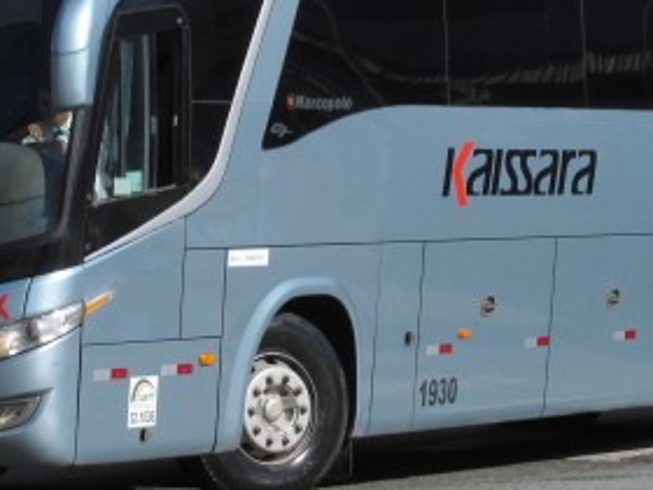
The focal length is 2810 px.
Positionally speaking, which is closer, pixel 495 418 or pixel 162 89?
pixel 162 89

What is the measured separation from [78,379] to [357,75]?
9.25 feet

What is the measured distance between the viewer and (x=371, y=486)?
54.9ft

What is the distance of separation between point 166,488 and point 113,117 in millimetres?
3023

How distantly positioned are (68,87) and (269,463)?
128 inches

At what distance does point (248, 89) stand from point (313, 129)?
0.68m

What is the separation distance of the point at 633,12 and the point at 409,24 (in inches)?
102

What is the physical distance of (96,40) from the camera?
13.4 m

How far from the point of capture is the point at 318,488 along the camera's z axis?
16460mm

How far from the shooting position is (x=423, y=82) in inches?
633

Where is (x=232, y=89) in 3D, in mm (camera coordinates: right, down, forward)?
(-489, -803, 14529)

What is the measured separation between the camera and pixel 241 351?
14756 mm

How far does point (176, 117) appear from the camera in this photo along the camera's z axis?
14.2 metres

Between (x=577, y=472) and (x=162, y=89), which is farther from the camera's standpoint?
(x=577, y=472)

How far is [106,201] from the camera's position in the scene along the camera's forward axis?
45.3 ft

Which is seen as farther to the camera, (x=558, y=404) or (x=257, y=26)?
(x=558, y=404)

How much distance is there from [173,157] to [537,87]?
3.55 meters

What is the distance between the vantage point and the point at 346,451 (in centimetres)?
1633

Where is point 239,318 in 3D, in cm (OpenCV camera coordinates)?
(-46, 38, 1474)

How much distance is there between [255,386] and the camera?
592 inches

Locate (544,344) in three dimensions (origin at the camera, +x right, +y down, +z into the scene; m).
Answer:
(1.34, 0.61, 17.28)
